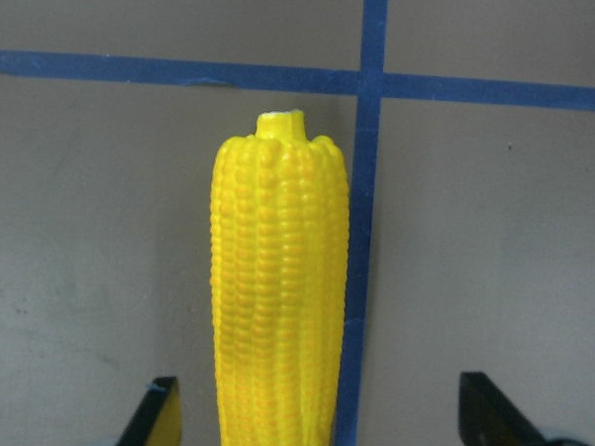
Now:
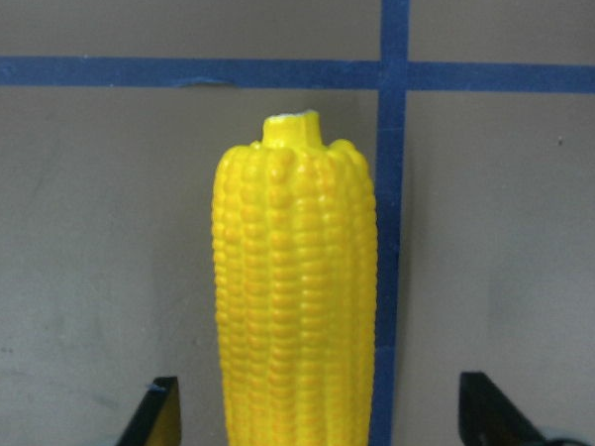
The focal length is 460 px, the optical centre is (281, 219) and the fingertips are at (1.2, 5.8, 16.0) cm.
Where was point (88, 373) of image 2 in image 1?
[94, 334]
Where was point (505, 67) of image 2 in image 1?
[465, 82]
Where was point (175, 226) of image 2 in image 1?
[177, 205]
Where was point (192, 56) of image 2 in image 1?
[199, 60]
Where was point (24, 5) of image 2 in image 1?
[55, 8]
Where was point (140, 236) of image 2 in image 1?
[146, 213]
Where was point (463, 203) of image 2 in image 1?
[426, 196]
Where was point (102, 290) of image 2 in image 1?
[110, 260]
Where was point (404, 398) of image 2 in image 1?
[371, 366]
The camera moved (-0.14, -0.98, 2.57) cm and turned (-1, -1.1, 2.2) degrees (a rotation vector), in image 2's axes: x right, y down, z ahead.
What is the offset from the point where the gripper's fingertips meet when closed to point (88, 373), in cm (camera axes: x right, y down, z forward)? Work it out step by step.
Match in image 1: (94, 334)
Lens distortion: small
With the camera's turn undone = (94, 334) rotated by (1, 1.1, -2.2) degrees = (109, 332)
Parallax in y = 332 - 373 = -41 px
Pixels from centre = 332 - 219 = 113 px
Depth = (focal length * move down - pixels from centre * move ahead) / parallax = (460 * (-0.98) - 113 * 2.57) / (-41) = (-450.8 - 290.41) / (-41) = -741.21 / (-41) = 18.1 cm
Right of the camera = (x - centre x) * depth / focal length = (88 - 281) * 18.1 / 460 = -7.6 cm
Down from the camera = (y - centre y) * depth / focal length = (373 - 219) * 18.1 / 460 = 6.1 cm
From the fingertips = (right, down, depth) - fingertips = (-7.6, 6.1, 18.1) - (1.2, 5.8, 16.0) = (-8.8, 0.3, 2.1) cm
Between the fingers? no
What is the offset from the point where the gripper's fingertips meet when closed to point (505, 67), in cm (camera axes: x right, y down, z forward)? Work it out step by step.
Match in image 1: (465, 82)
Lens distortion: small
With the camera's turn undone = (465, 82) rotated by (1, 1.1, -2.2) degrees = (471, 65)
Parallax in x = 471 - 505 = -34 px
Pixels from centre = 471 - 281 = 190 px
Depth = (focal length * move right - pixels from centre * move ahead) / parallax = (460 * (-0.14) - 190 * 2.57) / (-34) = (-64.4 - 488.3) / (-34) = -552.7 / (-34) = 16.3 cm
Right of the camera = (x - centre x) * depth / focal length = (505 - 281) * 16.3 / 460 = 7.9 cm
Down from the camera = (y - centre y) * depth / focal length = (67 - 219) * 16.3 / 460 = -5.4 cm
From the fingertips = (right, down, depth) - fingertips = (7.9, -5.4, 16.3) - (1.2, 5.8, 16.0) = (6.7, -11.2, 0.3) cm
Between the fingers? no
